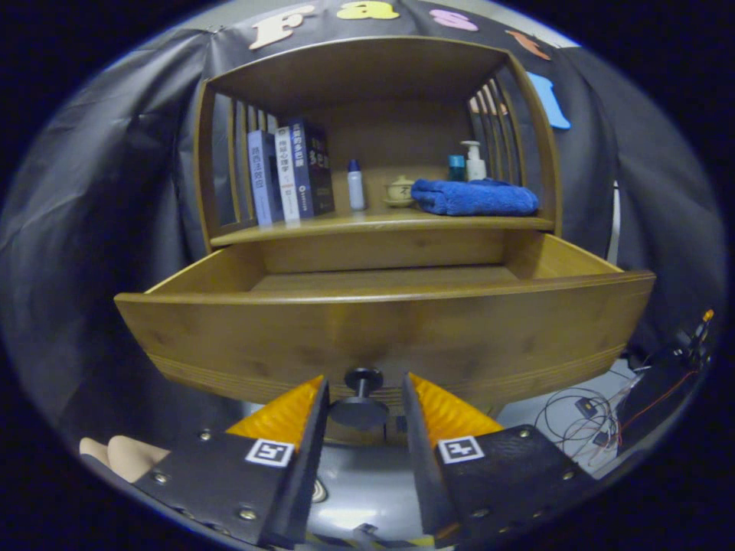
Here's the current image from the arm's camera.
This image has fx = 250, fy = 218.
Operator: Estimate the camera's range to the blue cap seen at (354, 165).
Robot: ~52.5 cm
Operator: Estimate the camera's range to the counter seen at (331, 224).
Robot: ~33.4 cm
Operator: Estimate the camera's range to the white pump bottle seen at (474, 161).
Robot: ~48.7 cm
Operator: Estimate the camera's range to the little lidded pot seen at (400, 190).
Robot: ~51.2 cm
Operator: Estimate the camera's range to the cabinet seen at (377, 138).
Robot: ~57.6 cm
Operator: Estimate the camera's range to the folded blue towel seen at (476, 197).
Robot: ~31.1 cm
